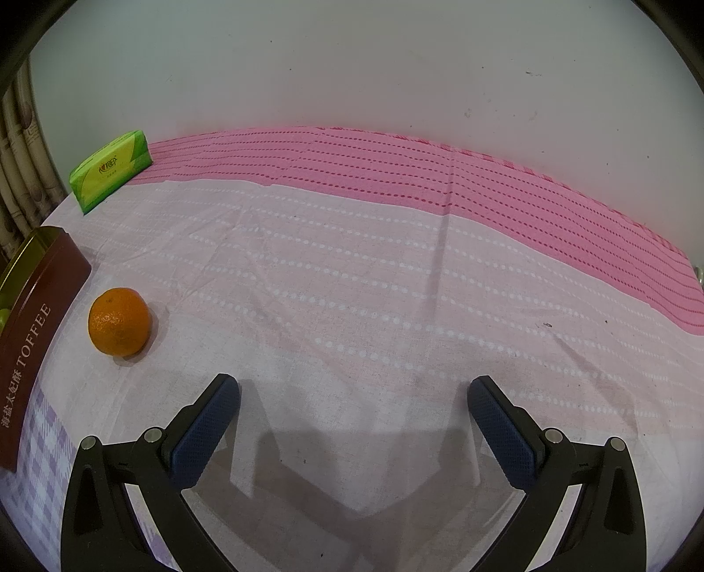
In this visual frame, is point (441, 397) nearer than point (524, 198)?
Yes

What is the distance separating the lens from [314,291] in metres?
0.142

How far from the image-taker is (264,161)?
9.46 inches

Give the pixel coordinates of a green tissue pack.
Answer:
[110, 170]

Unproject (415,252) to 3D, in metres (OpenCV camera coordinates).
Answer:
(0.037, -0.027, 0.160)

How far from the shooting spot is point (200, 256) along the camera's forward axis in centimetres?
16.0

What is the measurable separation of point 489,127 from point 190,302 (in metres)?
0.327

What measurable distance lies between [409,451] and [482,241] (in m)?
0.139

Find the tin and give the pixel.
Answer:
(31,326)

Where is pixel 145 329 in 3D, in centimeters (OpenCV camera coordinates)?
(-11.0, 1.7, 11.1)

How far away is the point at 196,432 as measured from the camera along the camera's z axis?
6.5 cm

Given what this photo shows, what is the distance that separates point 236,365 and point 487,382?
0.360ft

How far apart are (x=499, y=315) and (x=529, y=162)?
0.237 meters

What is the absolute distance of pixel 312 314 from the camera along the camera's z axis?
0.133 meters

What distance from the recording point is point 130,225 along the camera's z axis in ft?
0.624

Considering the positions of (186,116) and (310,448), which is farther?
(186,116)

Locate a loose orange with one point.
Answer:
(120, 322)

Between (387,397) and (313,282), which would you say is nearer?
(387,397)

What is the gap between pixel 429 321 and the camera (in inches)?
5.11

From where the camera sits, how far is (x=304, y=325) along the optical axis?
0.129 meters
